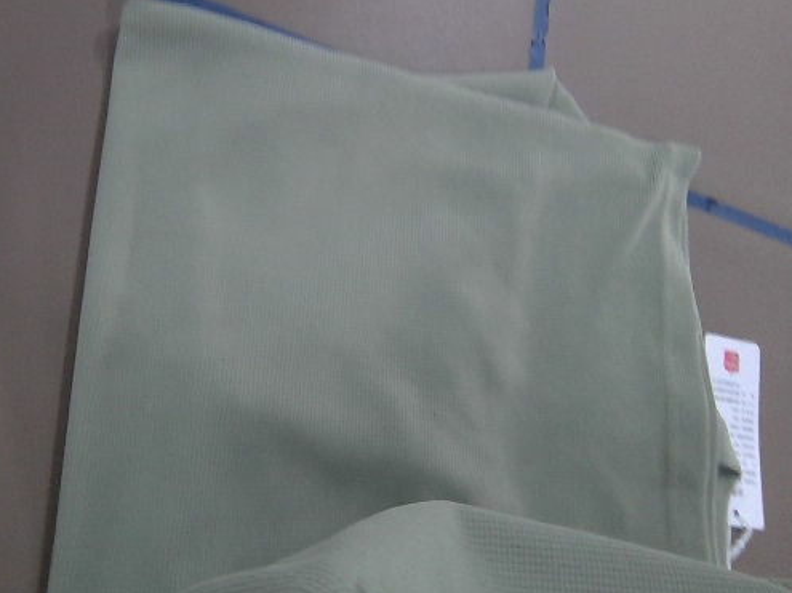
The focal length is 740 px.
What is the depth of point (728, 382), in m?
0.419
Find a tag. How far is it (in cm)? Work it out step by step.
Pixel: (735, 362)
Edge pixels: (732, 337), (737, 527)
Size in the image = sqrt((737 - 732)**2 + (527 - 337)**2) = 190 px
Actual size ~ 10.4 cm
Distance from the camera = focal length * actual size / size in the image = 740 * 10.4 / 190 = 40.5 cm
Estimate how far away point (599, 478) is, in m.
0.372
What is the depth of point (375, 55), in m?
0.391
